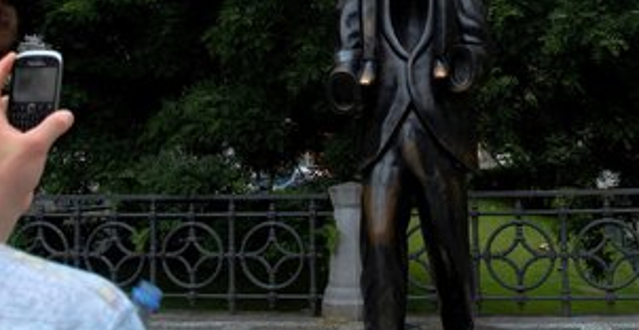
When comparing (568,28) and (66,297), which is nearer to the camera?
(66,297)

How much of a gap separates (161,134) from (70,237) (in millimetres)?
1453

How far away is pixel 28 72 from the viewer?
2.20 meters

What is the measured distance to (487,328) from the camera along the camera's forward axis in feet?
18.6

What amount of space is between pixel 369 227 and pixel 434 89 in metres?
0.86

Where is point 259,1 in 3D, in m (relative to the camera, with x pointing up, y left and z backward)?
(1.68, 0.62, -9.29)

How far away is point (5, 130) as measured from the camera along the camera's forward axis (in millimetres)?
1589

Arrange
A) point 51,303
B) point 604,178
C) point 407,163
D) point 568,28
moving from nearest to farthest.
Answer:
1. point 51,303
2. point 407,163
3. point 568,28
4. point 604,178

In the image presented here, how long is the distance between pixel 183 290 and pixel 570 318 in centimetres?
418

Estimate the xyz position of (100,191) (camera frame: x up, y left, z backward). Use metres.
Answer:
(-0.28, 2.41, -10.25)

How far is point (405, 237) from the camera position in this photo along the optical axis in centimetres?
525

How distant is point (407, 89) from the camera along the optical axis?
5143mm

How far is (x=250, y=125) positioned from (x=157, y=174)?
1086mm

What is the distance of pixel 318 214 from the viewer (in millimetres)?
8684

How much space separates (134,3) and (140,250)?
302 cm

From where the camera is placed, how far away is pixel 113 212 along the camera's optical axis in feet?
29.9

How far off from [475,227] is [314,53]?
93.1 inches

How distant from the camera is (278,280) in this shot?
9.69 m

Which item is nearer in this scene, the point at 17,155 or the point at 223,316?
the point at 17,155

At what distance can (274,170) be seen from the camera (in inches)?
417

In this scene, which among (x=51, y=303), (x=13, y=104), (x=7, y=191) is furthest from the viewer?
(x=13, y=104)

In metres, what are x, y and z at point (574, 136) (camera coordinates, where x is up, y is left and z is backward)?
(0.32, -2.84, -10.04)

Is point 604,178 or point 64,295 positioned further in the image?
point 604,178
